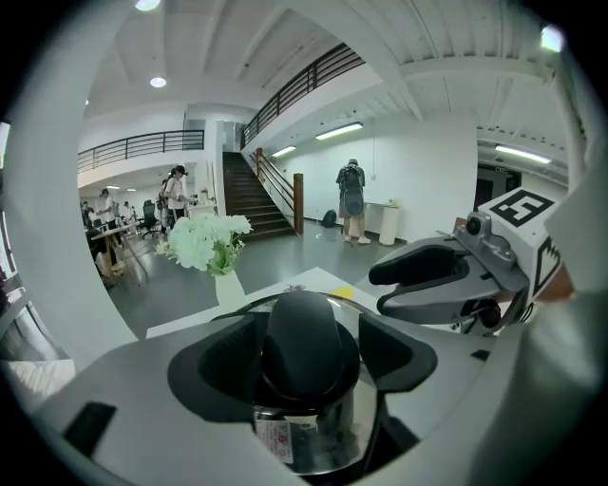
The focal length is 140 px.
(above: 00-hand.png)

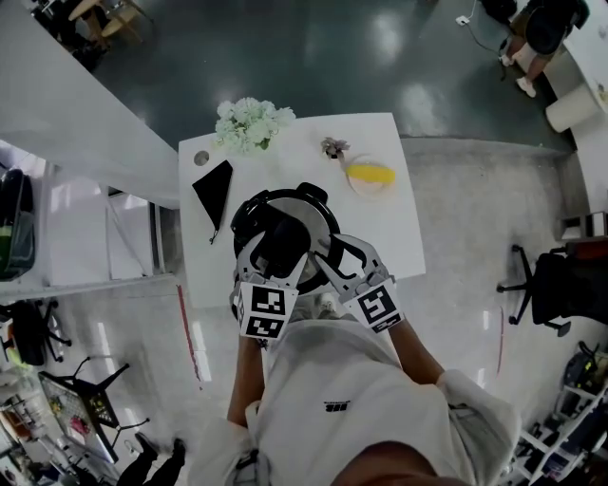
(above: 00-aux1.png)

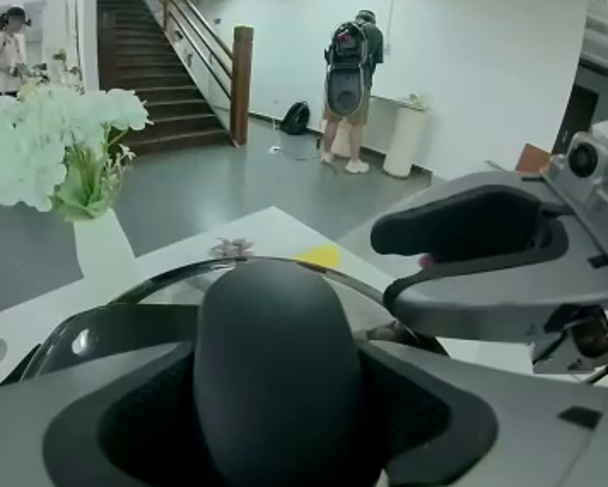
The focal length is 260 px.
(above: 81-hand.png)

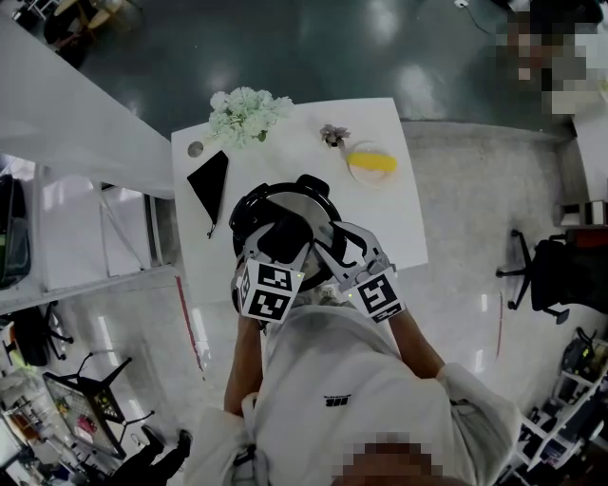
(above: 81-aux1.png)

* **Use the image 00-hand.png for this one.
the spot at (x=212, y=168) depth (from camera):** 6.8 ft
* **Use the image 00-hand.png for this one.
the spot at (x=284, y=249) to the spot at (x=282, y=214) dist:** 4.2 ft
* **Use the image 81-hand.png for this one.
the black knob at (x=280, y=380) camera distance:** 0.3 ft
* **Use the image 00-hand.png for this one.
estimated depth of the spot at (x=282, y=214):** 10.9 ft
